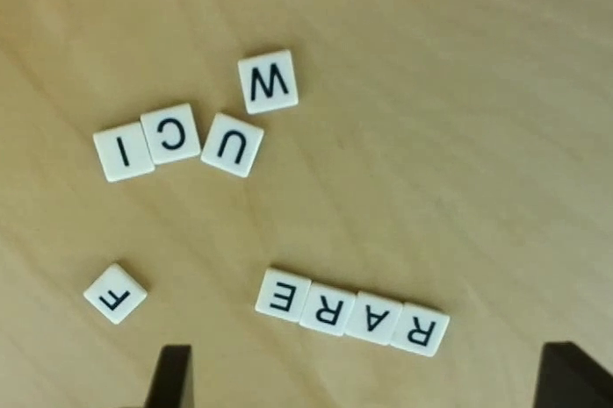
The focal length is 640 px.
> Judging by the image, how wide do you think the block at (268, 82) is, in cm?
1.9cm.
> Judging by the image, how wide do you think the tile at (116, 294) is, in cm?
1.9cm.
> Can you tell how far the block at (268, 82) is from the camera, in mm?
226mm.
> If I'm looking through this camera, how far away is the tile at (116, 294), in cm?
25.8cm.
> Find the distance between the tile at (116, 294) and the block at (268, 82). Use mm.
101mm.
